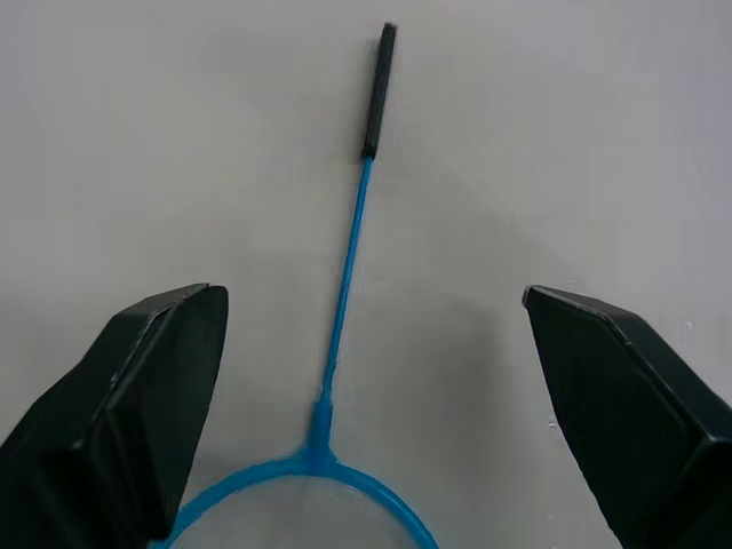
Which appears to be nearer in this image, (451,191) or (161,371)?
(161,371)

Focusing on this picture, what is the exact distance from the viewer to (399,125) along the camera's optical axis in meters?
0.133

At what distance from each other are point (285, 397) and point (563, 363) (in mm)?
67

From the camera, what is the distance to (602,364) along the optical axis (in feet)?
0.231

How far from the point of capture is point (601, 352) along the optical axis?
7.1 centimetres

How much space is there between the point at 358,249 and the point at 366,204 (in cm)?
1.4

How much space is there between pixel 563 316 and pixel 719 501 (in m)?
0.036

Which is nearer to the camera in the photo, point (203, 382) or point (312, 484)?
point (203, 382)

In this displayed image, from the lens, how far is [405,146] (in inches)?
5.16

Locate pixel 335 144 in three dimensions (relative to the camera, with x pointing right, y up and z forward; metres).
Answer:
(-0.007, 0.037, 0.132)

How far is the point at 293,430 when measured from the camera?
113 mm

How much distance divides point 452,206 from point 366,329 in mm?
42

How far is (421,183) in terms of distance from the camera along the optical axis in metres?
0.128

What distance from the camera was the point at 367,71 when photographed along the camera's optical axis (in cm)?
13.8

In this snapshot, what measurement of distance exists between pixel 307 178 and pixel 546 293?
0.240 feet

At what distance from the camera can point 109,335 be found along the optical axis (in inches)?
2.59

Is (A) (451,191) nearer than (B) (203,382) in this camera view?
No

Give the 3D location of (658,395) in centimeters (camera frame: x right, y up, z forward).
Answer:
(4.0, -1.7, 6.0)

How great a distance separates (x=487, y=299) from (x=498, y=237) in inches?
0.70

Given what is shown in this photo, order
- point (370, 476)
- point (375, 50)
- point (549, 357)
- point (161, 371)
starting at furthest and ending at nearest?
point (375, 50) > point (370, 476) > point (549, 357) > point (161, 371)

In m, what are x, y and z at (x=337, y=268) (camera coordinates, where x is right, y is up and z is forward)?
(-0.006, 0.001, 0.123)

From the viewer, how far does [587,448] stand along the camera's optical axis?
0.245ft

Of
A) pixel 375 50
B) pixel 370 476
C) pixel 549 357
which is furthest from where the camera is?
pixel 375 50
